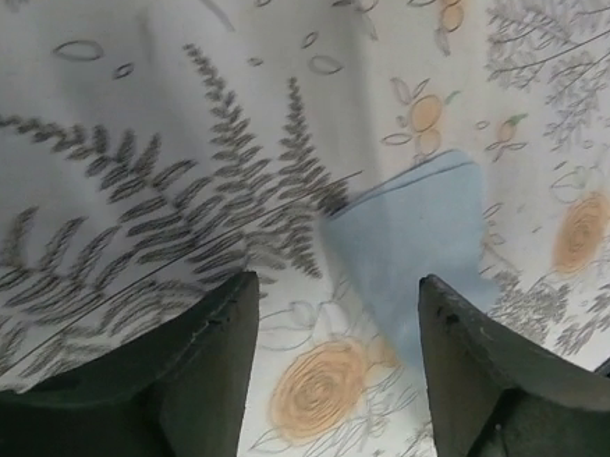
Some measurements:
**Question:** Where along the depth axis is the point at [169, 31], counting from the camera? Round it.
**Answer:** about 12 cm

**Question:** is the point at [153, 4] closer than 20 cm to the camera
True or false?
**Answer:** true

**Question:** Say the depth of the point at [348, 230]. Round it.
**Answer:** about 17 cm

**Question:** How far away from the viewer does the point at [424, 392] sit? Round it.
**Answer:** about 22 cm

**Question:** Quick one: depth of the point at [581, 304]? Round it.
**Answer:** about 27 cm

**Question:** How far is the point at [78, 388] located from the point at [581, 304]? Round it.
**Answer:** about 26 cm

